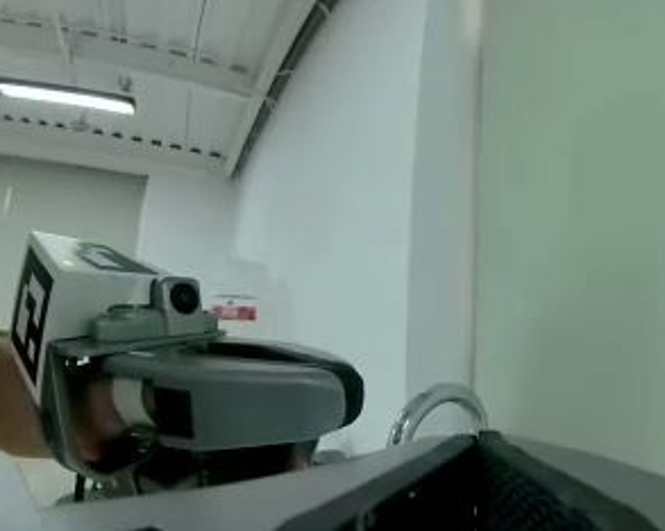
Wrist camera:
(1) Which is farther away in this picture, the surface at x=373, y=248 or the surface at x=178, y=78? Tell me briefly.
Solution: The surface at x=178, y=78 is farther.
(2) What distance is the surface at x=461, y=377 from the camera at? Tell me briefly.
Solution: 26.1 inches from the camera.
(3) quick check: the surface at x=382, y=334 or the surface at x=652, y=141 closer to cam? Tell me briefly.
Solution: I'd say the surface at x=652, y=141.
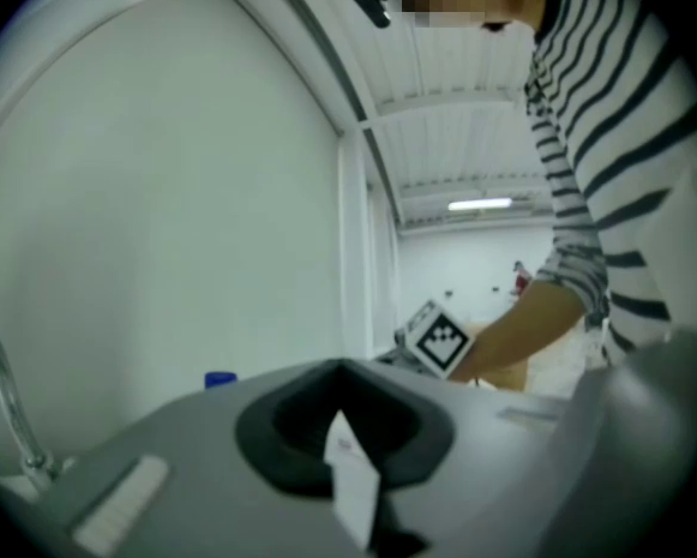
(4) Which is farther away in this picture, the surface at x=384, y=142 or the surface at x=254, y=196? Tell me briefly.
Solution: The surface at x=384, y=142 is farther.
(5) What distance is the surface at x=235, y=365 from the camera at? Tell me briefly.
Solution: 17.2 inches from the camera.
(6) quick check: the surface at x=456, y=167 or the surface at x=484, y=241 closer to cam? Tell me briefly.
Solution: I'd say the surface at x=456, y=167.
